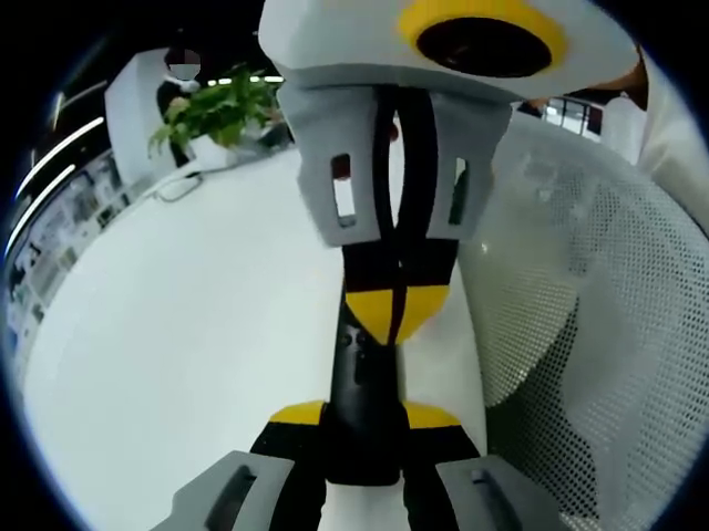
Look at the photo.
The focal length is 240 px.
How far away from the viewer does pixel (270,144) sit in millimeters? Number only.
569
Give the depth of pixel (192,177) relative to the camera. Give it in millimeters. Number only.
549
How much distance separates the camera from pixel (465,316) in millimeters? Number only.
170
